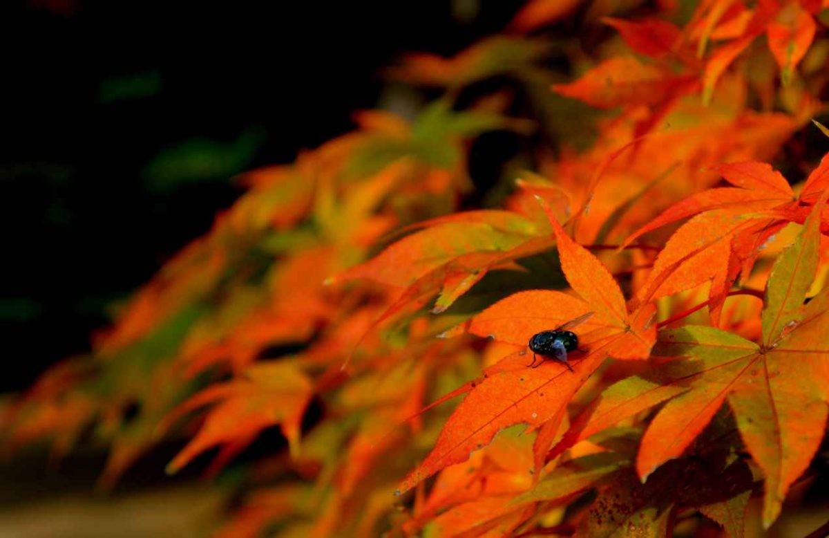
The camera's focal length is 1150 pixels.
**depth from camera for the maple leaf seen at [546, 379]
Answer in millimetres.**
About 212 millimetres

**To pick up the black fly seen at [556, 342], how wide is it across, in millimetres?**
About 9 millimetres

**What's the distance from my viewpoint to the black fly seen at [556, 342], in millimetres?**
About 216 millimetres

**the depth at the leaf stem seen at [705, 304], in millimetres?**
About 225 millimetres

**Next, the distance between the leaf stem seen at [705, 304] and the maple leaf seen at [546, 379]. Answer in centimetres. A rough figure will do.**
About 4 centimetres

